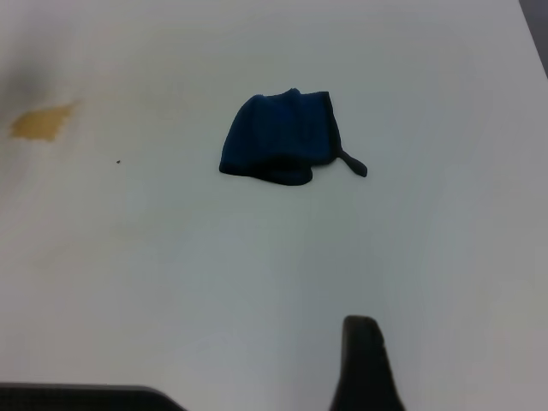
Can you see whether pixel (x=388, y=288) or pixel (x=342, y=35) is farther from the camera?
=> pixel (x=342, y=35)
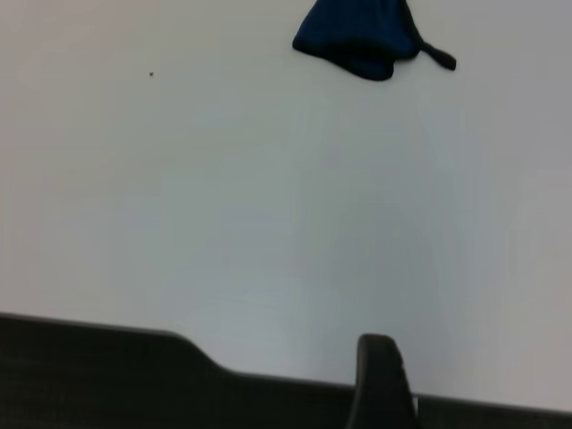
Can you see whether pixel (x=495, y=300) or pixel (x=464, y=72) is farther from the camera?
=> pixel (x=464, y=72)
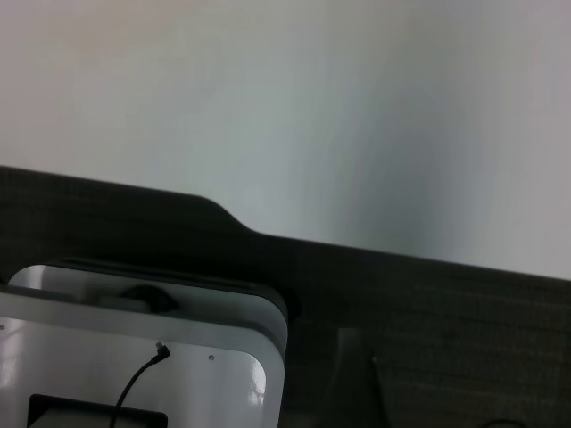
Can you see whether pixel (x=550, y=374) or pixel (x=542, y=205) is farther from the camera?
=> pixel (x=550, y=374)
